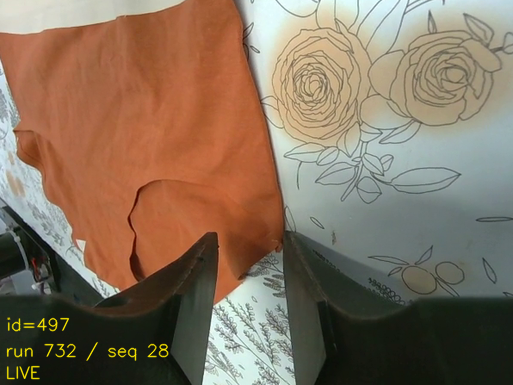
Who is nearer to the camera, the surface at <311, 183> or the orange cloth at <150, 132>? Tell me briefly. It looks like the surface at <311, 183> is nearer.
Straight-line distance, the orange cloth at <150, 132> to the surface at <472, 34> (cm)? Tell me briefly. Straight line: 15.7 cm.
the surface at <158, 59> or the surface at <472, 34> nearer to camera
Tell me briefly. I'd say the surface at <472, 34>.
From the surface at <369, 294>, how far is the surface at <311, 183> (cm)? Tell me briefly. I'd say 6.3 cm.
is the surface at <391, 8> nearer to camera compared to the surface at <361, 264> Yep
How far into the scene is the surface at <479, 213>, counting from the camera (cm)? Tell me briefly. It's 10.0 cm away.
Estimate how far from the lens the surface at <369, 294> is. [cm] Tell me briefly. 8.0 cm or so.
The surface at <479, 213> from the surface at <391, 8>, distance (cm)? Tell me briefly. Close to 6.6 cm.
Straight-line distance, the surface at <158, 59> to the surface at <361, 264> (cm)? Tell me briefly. 13.6 cm
